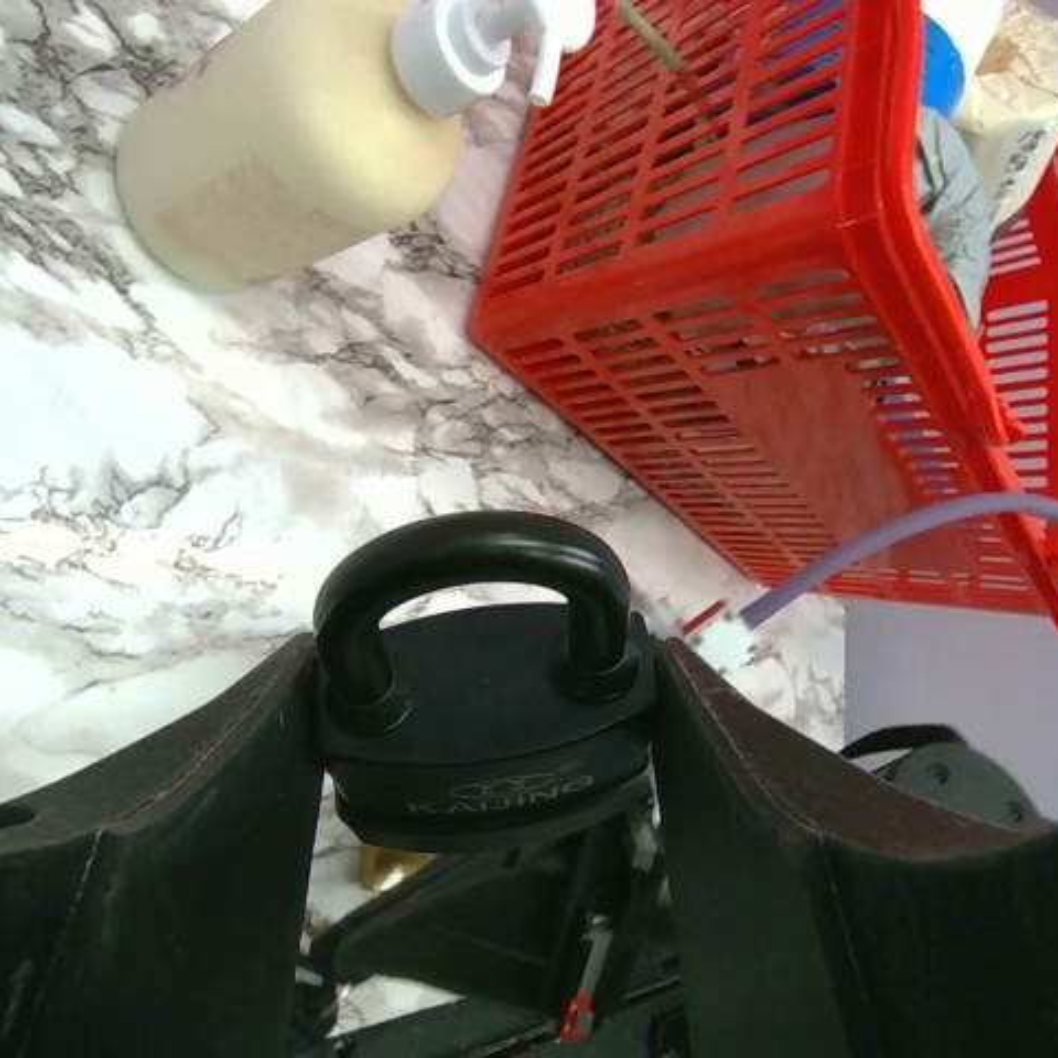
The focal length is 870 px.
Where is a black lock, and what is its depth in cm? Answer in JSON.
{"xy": [488, 726], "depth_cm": 12.1}
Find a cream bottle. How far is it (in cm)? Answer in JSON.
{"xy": [307, 137], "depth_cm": 25.9}
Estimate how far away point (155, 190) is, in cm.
30.4
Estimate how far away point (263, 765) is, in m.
0.103
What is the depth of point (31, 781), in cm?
28.9
